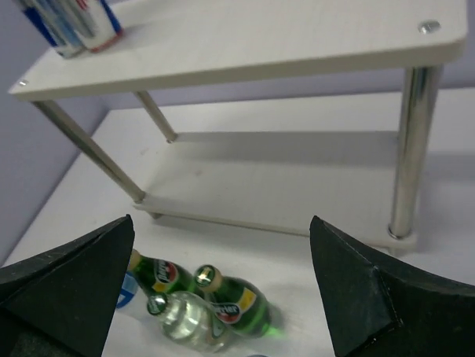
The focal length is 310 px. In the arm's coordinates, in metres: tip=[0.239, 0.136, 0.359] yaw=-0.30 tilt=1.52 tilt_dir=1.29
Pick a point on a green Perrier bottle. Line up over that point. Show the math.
Green Perrier bottle: pixel (241, 306)
Going straight down, the gripper lands at: (323, 347)
Gap right in the picture ≈ -0.073 m
Gap up in the picture ≈ 0.031 m
Picture right, in the arm's axes = (cos(yaw), sin(yaw)) = (cos(-0.30), sin(-0.30)) = (0.955, -0.296)
Picture up, in the arm's axes = (-sin(yaw), cos(yaw)) = (0.296, 0.955)
Move = gap right · picture right + gap up · picture up = -0.073 · (0.955, -0.296) + 0.031 · (0.296, 0.955) = (-0.061, 0.051) m
New position = tip + move = (0.239, 0.136) + (-0.061, 0.051) = (0.178, 0.187) m
Length of the move = √((-0.061)² + 0.051²) = 0.080 m
Lined up to begin with (within 0.02 m)? 0.080 ≥ 0.02, so no
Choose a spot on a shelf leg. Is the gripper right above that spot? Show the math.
Shelf leg: pixel (422, 79)
Going straight down, the gripper lands at: (323, 347)
Gap right in the picture ≈ 0.130 m
Gap up in the picture ≈ 0.111 m
Picture right, in the arm's axes = (cos(yaw), sin(yaw)) = (cos(-0.30), sin(-0.30)) = (0.955, -0.296)
Picture up, in the arm's axes = (-sin(yaw), cos(yaw)) = (0.296, 0.955)
Move = gap right · picture right + gap up · picture up = 0.130 · (0.955, -0.296) + 0.111 · (0.296, 0.955) = (0.157, 0.068) m
New position = tip + move = (0.239, 0.136) + (0.157, 0.068) = (0.396, 0.204) m
Length of the move = √(0.157² + 0.068²) = 0.171 m
Lined up (within 0.02 m)? 0.171 ≥ 0.02, so no
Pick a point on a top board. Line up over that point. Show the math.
Top board: pixel (178, 42)
Going straight down, the gripper lands at: (323, 347)
Gap right in the picture ≈ -0.057 m
Gap up in the picture ≈ 0.227 m
Picture right, in the arm's axes = (cos(yaw), sin(yaw)) = (cos(-0.30), sin(-0.30)) = (0.955, -0.296)
Picture up, in the arm's axes = (-sin(yaw), cos(yaw)) = (0.296, 0.955)
Move = gap right · picture right + gap up · picture up = -0.057 · (0.955, -0.296) + 0.227 · (0.296, 0.955) = (0.013, 0.234) m
New position = tip + move = (0.239, 0.136) + (0.013, 0.234) = (0.252, 0.370) m
Length of the move = √(0.013² + 0.234²) = 0.234 m
Lined up to begin with (within 0.02 m)? 0.234 ≥ 0.02, so no
